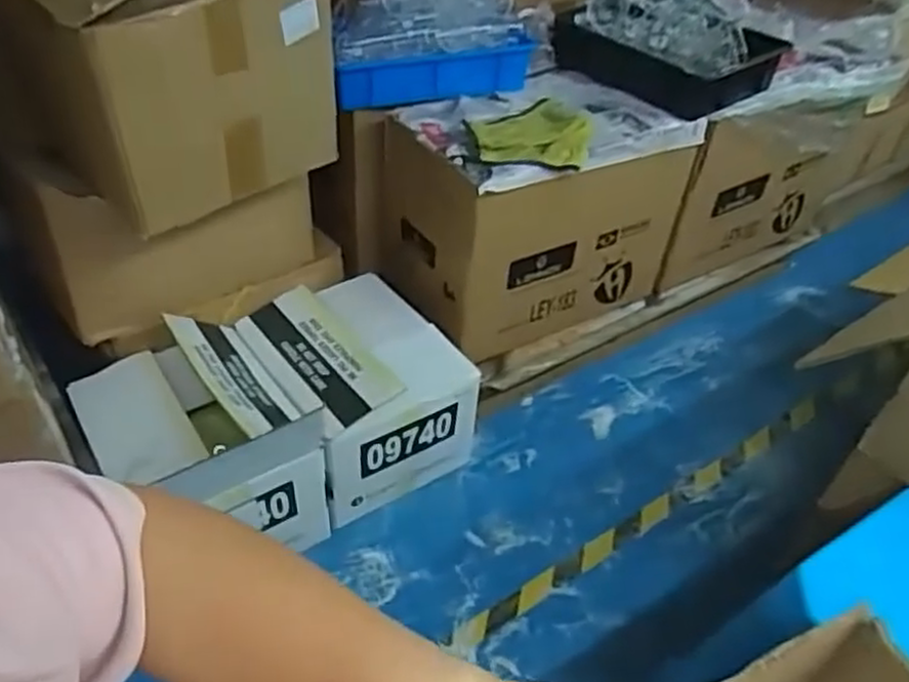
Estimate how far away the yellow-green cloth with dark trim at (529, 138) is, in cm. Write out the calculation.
Edges: (465, 127), (592, 136)
Actual span ≈ 23.3 cm
Span in the image = √((592 - 465)² + (136 - 127)²) = 127 px
Focal length ≈ 760 px
Depth = focal length × actual span / span in the image = 760 × 23.3 / 127 = 139.4 cm
